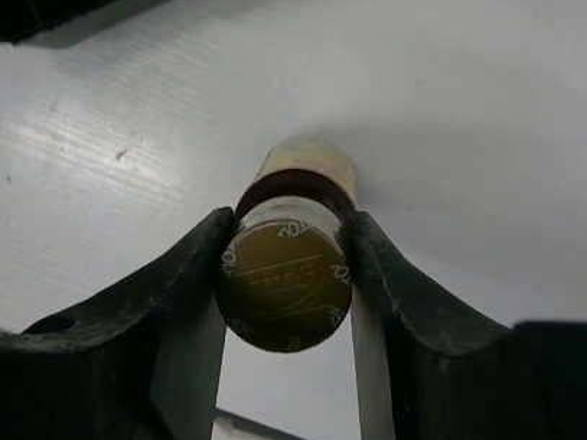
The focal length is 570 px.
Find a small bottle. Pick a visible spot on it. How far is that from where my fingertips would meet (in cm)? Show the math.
Where the fingertips would meet: at (291, 224), depth ≈ 14.9 cm
Small bottle: at (286, 276), depth ≈ 11.4 cm
Forward = object depth − fingertip depth = 11.4 − 14.9 = -3.5 cm
Right of the fingertips ≈ 0.0 cm
Down from the fingertips ≈ 0.6 cm
Straight-line distance = √(forward² + right² + down²) = √((-3.5)² + 0.0² + 0.6²) = 3.6 cm
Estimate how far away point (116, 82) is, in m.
0.279
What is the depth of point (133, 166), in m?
0.284
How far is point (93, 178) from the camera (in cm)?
28.4
